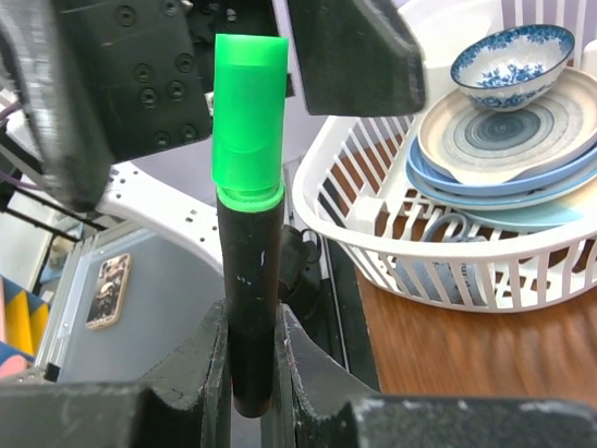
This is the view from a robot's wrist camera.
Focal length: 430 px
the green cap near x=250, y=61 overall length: 3 centimeters
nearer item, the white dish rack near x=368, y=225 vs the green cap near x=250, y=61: the green cap
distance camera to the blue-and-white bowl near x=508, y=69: 51 centimeters
